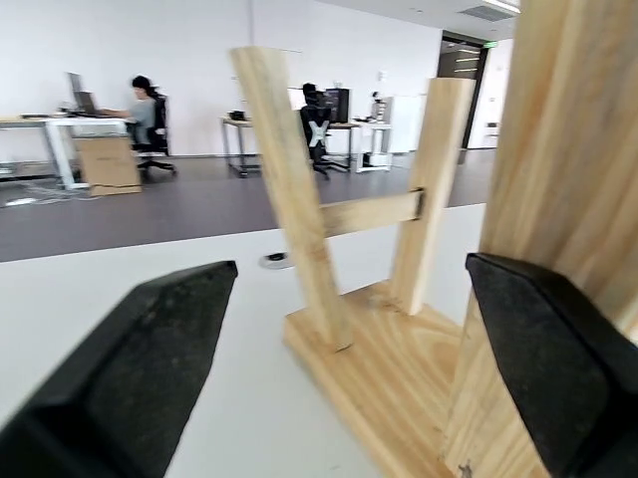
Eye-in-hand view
1. Estimate how far from the lens the spot at (x=605, y=87) is. No need to be exact.
7 centimeters
2. Figure out the depth difference between the spot at (x=420, y=432) and the closer spot at (x=165, y=285)
No need to be exact.
13 centimeters
3. Tell me if the spot at (x=182, y=372) is farther away than the spot at (x=378, y=365).
Nope
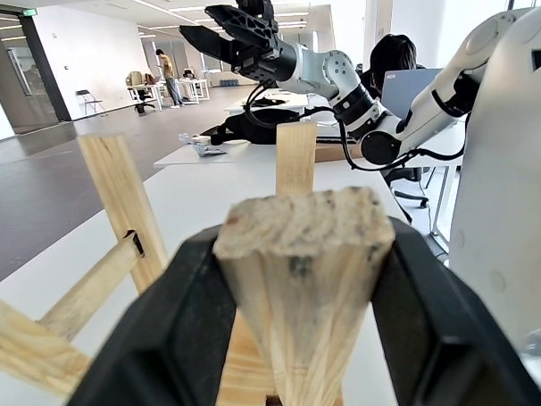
4. Estimate how far from the lens the spot at (x=216, y=53) is. No need to be exact.
36 centimeters
5. Figure out the depth difference between the spot at (x=336, y=61) and the closer spot at (x=349, y=332)
No need to be exact.
32 centimeters
6. Tell me if the spot at (x=456, y=86) is farther away than the spot at (x=325, y=95).
Nope
